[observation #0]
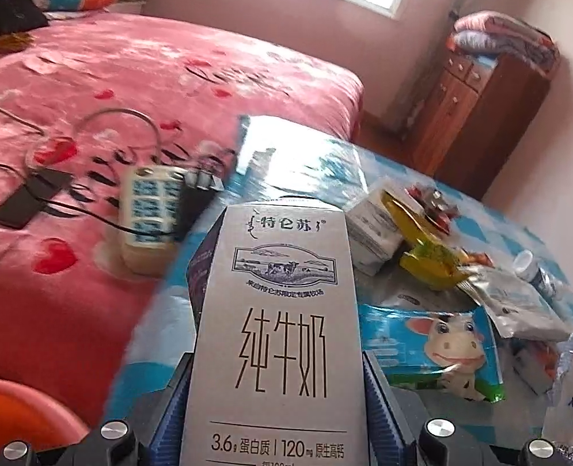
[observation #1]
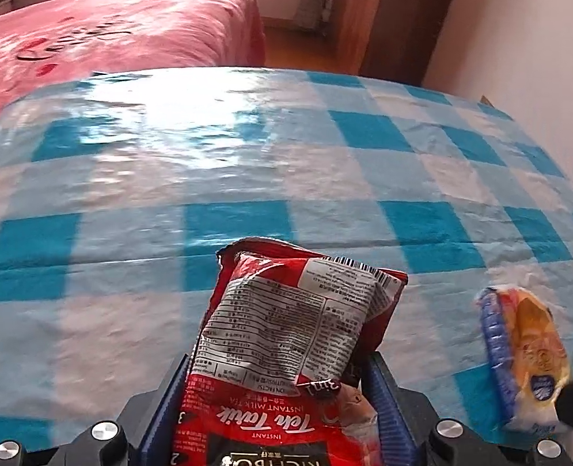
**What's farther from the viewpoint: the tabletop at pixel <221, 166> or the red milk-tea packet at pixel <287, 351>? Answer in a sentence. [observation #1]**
Between the tabletop at pixel <221, 166> and the red milk-tea packet at pixel <287, 351>, the one lying at greater depth is the tabletop.

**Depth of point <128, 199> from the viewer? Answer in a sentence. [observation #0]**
Point <128, 199> lies at roughly 15.1 in from the camera.

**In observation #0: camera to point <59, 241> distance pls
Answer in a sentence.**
The depth at point <59, 241> is 12.8 in.

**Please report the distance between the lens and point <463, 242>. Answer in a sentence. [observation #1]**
The distance between the lens and point <463, 242> is 7.8 in.

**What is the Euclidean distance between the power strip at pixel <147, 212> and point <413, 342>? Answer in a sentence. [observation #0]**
As the crow flies, the power strip at pixel <147, 212> to point <413, 342> is 12.0 in.

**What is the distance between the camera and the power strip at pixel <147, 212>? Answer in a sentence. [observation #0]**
The camera's distance to the power strip at pixel <147, 212> comes out to 14.8 in.

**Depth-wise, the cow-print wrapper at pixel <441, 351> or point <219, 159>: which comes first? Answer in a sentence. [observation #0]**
In the comparison between the cow-print wrapper at pixel <441, 351> and point <219, 159>, the closer to the camera is the cow-print wrapper at pixel <441, 351>.

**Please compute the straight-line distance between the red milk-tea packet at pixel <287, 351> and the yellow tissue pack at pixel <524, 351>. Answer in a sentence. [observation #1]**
The vector from the red milk-tea packet at pixel <287, 351> to the yellow tissue pack at pixel <524, 351> has a length of 4.8 in.

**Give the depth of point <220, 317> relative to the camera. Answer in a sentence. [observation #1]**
The depth of point <220, 317> is 4.1 in.

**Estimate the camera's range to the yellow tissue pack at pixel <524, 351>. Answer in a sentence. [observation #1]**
The yellow tissue pack at pixel <524, 351> has a depth from the camera of 5.4 in.

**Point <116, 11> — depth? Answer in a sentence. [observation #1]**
The depth of point <116, 11> is 30.9 in.

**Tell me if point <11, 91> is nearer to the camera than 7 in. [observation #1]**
Nope

